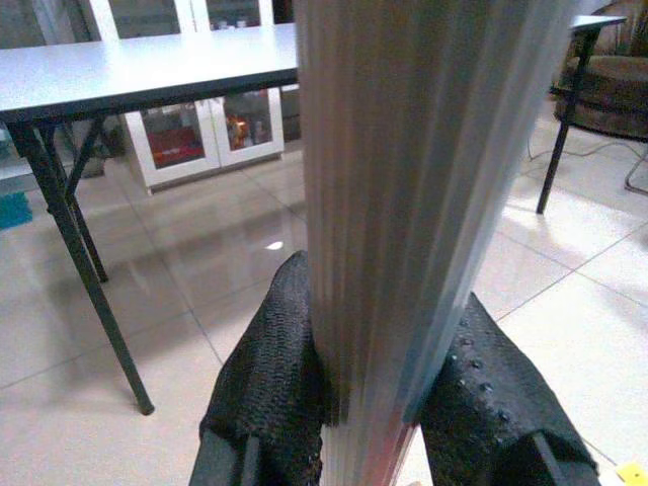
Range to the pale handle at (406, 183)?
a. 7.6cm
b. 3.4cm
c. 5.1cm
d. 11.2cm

c

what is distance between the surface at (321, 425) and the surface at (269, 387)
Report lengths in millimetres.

15mm.

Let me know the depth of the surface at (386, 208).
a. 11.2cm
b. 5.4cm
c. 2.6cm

b

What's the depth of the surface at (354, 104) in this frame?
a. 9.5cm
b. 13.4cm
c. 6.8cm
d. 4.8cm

d

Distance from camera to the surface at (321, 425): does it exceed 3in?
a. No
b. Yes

a

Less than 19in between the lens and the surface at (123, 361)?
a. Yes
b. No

b

